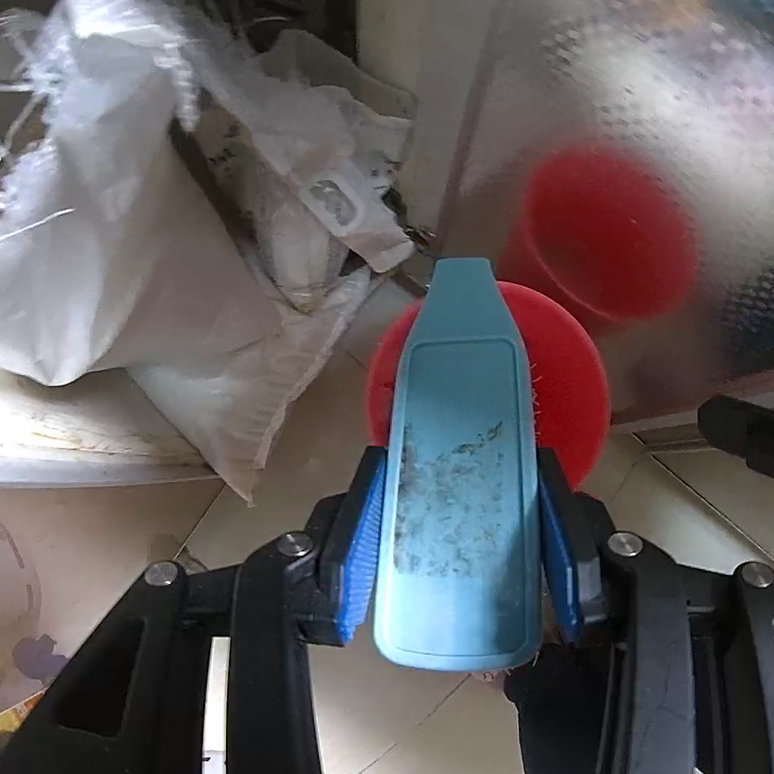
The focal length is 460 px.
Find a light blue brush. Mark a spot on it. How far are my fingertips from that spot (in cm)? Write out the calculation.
Where the fingertips would meet: pixel (454, 457), depth ~ 13.1 cm
Light blue brush: pixel (459, 542), depth ~ 8.8 cm
Forward = object depth - fingertip depth = 8.8 - 13.1 = -4.3 cm
Right of the fingertips ~ 0.1 cm
Down from the fingertips ~ 0.7 cm
Total distance = sqrt(forward**2 + right**2 + down**2) = sqrt((-4.3)**2 + 0.1**2 + 0.7**2) = 4.4 cm
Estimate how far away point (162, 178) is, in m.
0.214
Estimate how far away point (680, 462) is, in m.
0.561
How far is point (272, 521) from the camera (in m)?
0.520
